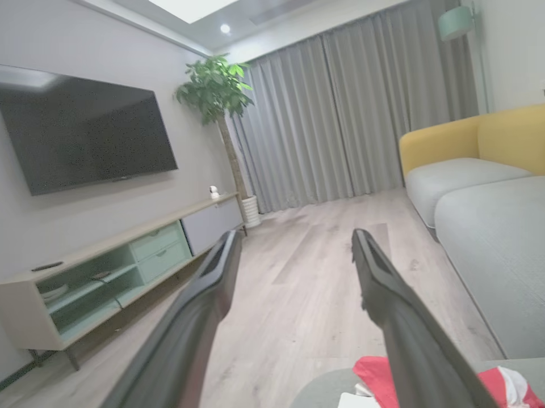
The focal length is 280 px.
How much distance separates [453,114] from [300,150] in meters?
1.918

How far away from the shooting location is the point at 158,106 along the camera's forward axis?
2.611m

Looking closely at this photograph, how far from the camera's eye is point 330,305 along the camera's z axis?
4.292 feet

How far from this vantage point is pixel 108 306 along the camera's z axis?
5.284ft

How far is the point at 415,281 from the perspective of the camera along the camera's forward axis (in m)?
1.276

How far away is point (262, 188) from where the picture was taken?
4174mm

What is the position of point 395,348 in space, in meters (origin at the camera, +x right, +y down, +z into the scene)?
(0.031, 0.037, 0.066)

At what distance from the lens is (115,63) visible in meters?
2.372

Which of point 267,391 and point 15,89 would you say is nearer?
point 267,391

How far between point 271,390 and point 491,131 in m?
2.316

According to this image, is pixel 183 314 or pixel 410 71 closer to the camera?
pixel 183 314

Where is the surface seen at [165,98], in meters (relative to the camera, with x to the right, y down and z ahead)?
(-1.047, -1.042, 2.852)

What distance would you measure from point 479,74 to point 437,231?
8.172 ft

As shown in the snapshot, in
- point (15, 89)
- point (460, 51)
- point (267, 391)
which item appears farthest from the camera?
point (460, 51)

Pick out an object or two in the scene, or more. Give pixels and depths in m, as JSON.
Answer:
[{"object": "wood floor", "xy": [300, 284], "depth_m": 1.614}, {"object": "long cabinet", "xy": [118, 266], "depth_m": 1.818}, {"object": "TV", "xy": [84, 131], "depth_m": 1.924}, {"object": "plant", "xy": [214, 87], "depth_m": 2.997}, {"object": "sofa", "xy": [544, 249], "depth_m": 0.620}, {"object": "garment", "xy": [371, 373], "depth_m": 0.390}]

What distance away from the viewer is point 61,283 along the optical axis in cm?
155.5

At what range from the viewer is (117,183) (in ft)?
7.206

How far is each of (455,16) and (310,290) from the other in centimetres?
283.8
